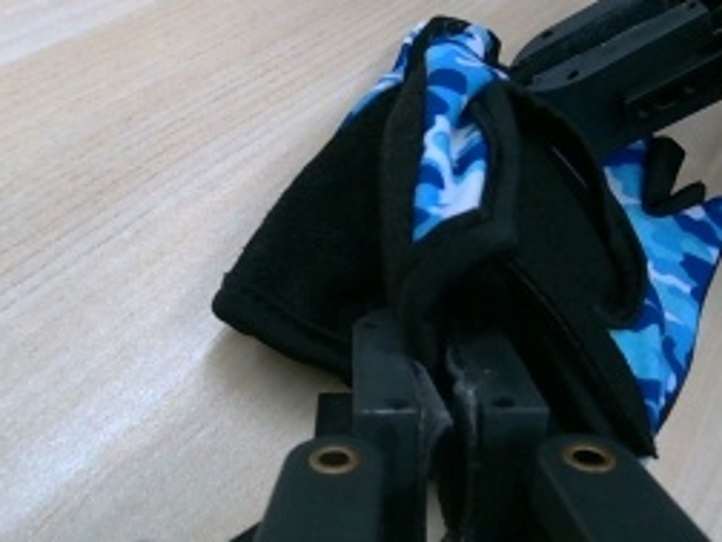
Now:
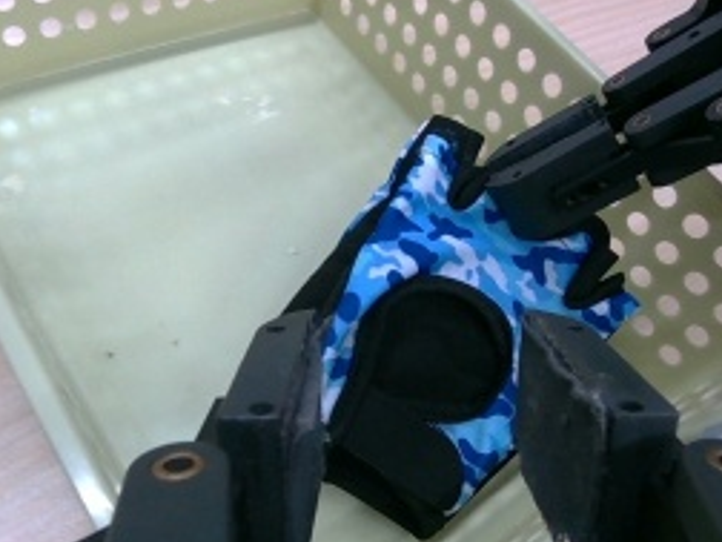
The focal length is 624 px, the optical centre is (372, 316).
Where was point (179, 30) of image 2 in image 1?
out of view
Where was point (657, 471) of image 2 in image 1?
on the gripper
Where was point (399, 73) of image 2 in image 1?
out of view
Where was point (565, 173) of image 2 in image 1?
moved
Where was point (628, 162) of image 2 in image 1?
moved
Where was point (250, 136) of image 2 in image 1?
out of view
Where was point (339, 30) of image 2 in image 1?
out of view
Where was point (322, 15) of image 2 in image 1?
out of view
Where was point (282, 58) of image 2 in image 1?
out of view
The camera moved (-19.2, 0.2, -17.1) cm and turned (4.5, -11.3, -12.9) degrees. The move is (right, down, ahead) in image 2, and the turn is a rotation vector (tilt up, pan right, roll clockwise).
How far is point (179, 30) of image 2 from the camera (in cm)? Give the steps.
In image 1: out of view, so can't triangulate
Estimated depth ≈ 29.6 cm
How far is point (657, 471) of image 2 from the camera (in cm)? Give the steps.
In image 1: it moves with the camera, so can't triangulate
Estimated depth ≈ 7.2 cm
